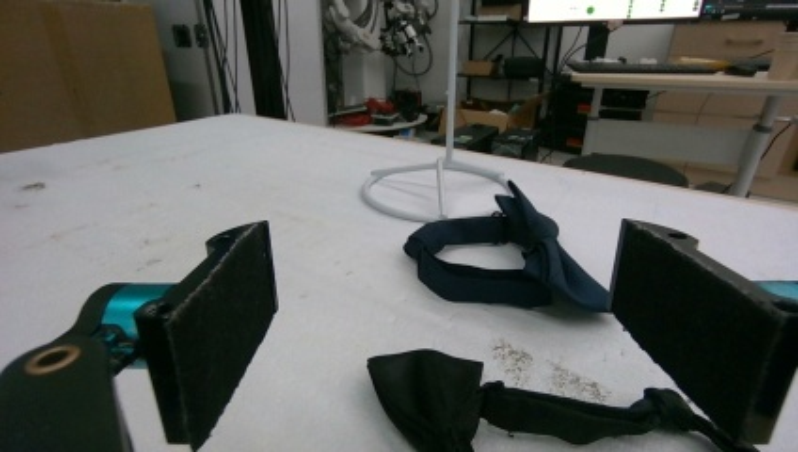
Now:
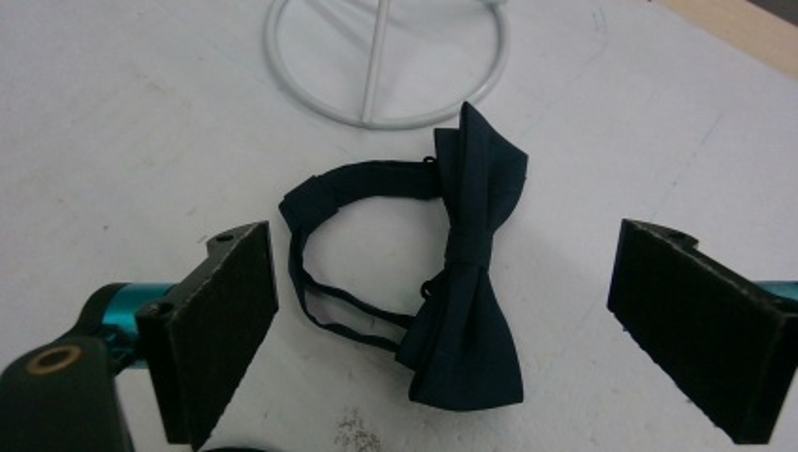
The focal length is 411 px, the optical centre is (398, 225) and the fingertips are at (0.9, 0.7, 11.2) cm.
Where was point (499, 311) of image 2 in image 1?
[579, 265]
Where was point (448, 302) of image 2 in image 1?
[547, 253]
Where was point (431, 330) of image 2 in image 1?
[542, 267]
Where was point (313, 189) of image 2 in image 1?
[429, 228]
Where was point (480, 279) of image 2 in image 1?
[558, 246]
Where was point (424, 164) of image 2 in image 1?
[493, 216]
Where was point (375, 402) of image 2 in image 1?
[514, 334]
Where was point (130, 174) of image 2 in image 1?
[288, 251]
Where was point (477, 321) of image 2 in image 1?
[567, 264]
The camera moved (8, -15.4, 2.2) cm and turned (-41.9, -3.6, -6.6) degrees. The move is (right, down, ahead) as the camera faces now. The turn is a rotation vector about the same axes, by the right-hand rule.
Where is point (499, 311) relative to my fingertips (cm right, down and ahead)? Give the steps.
Match in image 1: (579, 265)
Lens distortion: small
With the camera's turn undone = (579, 265) rotated by (41.9, 3.6, 6.6) degrees = (668, -50)
Shift in y = -50 - 311 = -361 px
Pixels from centre = -50 - 225 = -275 px
Depth = (focal length * move down - pixels from centre * move ahead) / shift = (411 * (-15.4) - (-275) * 2.2) / (-361) = (-6329.4 - (-605)) / (-361) = -5724.4 / (-361) = 15.9 cm
Right of the camera = (x - centre x) * depth / focal length = (499 - 398) * 15.9 / 411 = 3.9 cm
Down from the camera = (y - centre y) * depth / focal length = (311 - 225) * 15.9 / 411 = 3.3 cm
Offset = (right, down, depth) - fingertips = (3.9, 3.3, 15.9) - (0.9, 0.7, 11.2) = (3.0, 2.6, 4.7) cm
Between the fingers? no
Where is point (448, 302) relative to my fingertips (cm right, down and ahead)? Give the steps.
Match in image 1: (547, 253)
Lens distortion: small
With the camera's turn undone = (547, 253) rotated by (41.9, 3.6, 6.6) degrees = (635, -72)
Shift in y = -72 - 302 = -374 px
Pixels from centre = -72 - 225 = -297 px
Depth = (focal length * move down - pixels from centre * move ahead) / shift = (411 * (-15.4) - (-297) * 2.2) / (-374) = (-6329.4 - (-653.4)) / (-374) = -5676 / (-374) = 15.2 cm
Right of the camera = (x - centre x) * depth / focal length = (448 - 398) * 15.2 / 411 = 1.8 cm
Down from the camera = (y - centre y) * depth / focal length = (302 - 225) * 15.2 / 411 = 2.8 cm
Offset = (right, down, depth) - fingertips = (1.8, 2.8, 15.2) - (0.9, 0.7, 11.2) = (0.9, 2.1, 4.0) cm
Between the fingers? no
